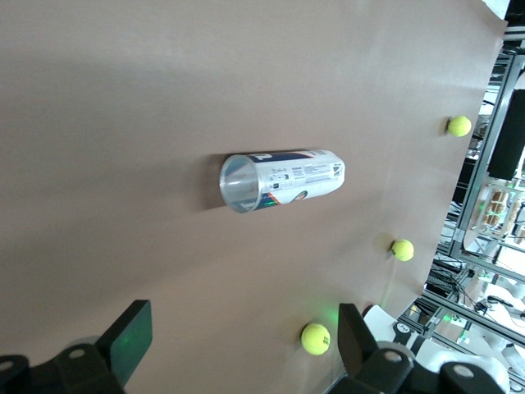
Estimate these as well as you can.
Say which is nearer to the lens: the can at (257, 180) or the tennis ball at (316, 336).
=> Depth-wise, of the can at (257, 180) and the tennis ball at (316, 336), the nearer is the can.
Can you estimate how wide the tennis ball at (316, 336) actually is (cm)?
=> To fit around the tennis ball at (316, 336), the fingers should spread 6.6cm.
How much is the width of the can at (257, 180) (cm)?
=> The can at (257, 180) is roughly 7.3cm across.
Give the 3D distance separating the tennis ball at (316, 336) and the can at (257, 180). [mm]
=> The straight-line distance between the tennis ball at (316, 336) and the can at (257, 180) is 483mm.
